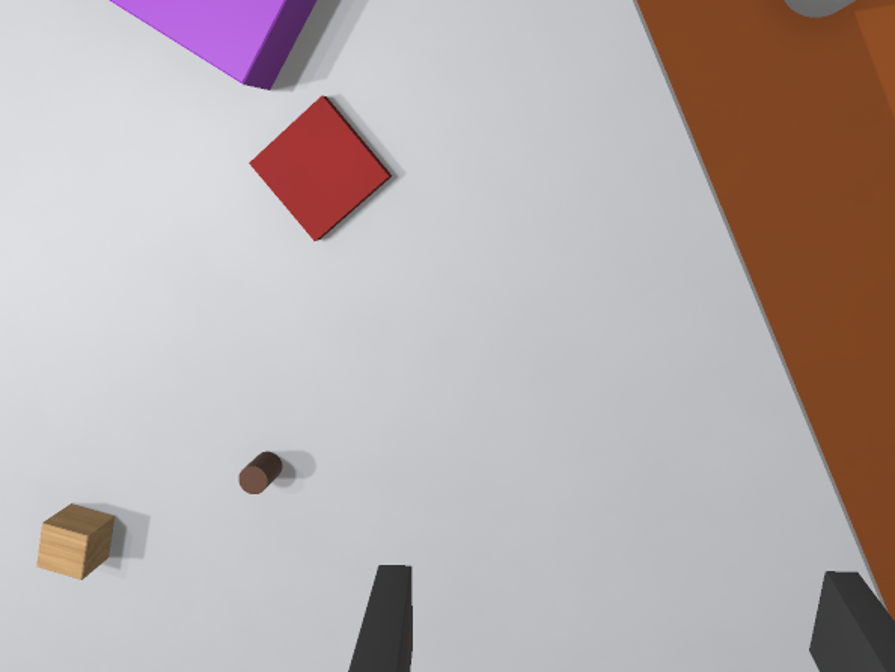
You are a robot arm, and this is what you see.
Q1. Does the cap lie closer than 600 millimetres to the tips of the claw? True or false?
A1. true

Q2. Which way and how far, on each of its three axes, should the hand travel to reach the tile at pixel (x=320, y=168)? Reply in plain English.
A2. To get to the tile at pixel (x=320, y=168): 102 millimetres to the left, 10 millimetres up and 303 millimetres forward.

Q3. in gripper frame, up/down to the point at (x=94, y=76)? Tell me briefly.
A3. The point at (x=94, y=76) is 51 millimetres up.

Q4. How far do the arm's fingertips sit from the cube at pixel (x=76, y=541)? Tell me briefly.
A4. The gap is 403 millimetres.

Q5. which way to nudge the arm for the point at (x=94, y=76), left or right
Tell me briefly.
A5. Left, judging by the image.

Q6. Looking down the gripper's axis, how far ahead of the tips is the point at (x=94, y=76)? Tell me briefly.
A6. Looks like 334 millimetres.

